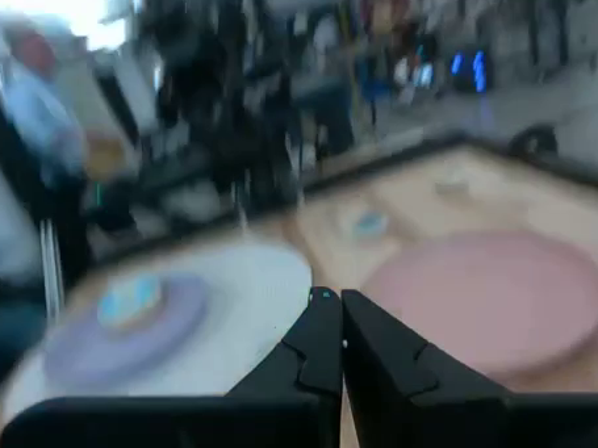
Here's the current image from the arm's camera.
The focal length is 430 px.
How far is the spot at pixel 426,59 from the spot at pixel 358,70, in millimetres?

It's about 583 mm.

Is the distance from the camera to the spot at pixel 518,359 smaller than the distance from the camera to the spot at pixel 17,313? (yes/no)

Yes.

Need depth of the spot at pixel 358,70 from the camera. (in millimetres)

Looks like 3283 mm.

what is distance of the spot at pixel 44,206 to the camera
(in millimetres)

Maybe 696 mm.

